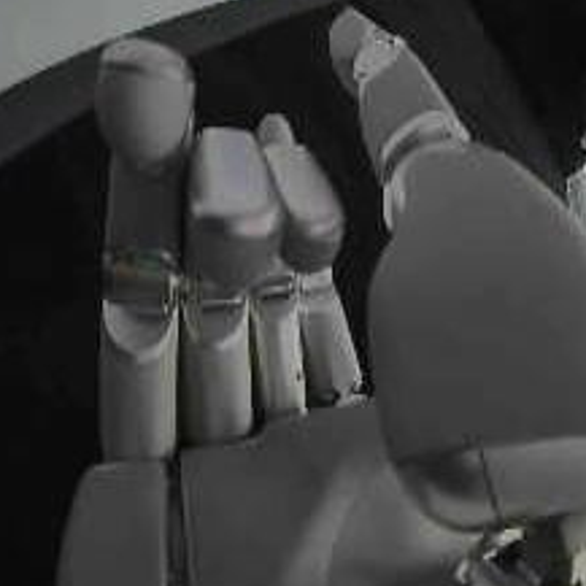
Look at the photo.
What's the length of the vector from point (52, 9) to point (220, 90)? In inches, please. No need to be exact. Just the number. 28
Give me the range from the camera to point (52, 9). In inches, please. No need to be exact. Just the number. 5
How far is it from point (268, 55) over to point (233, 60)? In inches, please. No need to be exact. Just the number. 5
